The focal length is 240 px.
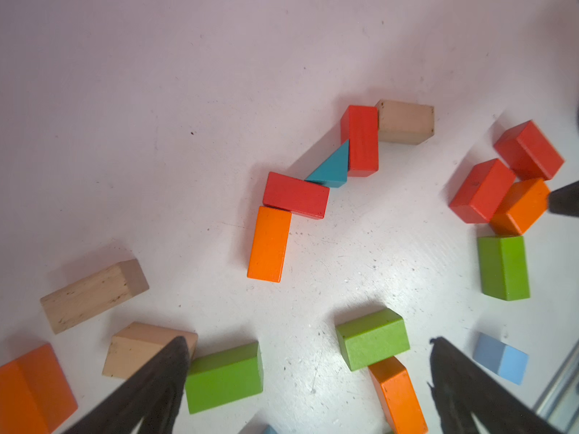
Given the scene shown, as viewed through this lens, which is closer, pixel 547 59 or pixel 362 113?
pixel 362 113

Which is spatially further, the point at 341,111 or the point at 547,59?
the point at 547,59

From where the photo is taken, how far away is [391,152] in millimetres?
253

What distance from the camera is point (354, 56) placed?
0.843 feet

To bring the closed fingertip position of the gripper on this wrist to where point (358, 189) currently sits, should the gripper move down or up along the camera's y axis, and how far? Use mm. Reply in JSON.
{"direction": "up", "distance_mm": 76}

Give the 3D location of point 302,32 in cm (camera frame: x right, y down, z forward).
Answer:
(1.5, -18.3, 25.4)

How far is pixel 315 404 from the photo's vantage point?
9.44 inches

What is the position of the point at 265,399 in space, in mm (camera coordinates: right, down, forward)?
(-22, 163, 236)

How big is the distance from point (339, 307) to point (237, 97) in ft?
0.731

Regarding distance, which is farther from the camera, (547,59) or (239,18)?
(547,59)

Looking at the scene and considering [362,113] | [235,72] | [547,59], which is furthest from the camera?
[547,59]

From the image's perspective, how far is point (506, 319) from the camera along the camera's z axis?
0.257 m

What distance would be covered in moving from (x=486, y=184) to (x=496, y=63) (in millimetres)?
153

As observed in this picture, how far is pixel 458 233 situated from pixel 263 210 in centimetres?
21.4

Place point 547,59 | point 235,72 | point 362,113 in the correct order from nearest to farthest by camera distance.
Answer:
point 362,113 → point 235,72 → point 547,59

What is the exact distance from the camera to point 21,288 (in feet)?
0.747

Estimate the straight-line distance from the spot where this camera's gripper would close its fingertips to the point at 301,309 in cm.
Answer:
15.0

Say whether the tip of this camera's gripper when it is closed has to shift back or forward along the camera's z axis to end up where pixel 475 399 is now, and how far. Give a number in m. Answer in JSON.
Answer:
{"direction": "back", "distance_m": 0.029}

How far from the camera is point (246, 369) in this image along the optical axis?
0.683 feet

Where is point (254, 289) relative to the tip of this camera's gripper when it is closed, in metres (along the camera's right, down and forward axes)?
(-0.040, 0.017, 0.143)

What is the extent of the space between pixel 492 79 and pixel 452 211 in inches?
6.28

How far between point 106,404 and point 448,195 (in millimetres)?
301

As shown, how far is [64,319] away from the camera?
8.01 inches

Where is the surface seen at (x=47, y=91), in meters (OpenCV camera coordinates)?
(-0.219, -0.107, 0.235)

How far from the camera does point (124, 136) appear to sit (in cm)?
23.7

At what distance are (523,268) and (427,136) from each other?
16.0 cm

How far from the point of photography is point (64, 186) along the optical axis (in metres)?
0.232
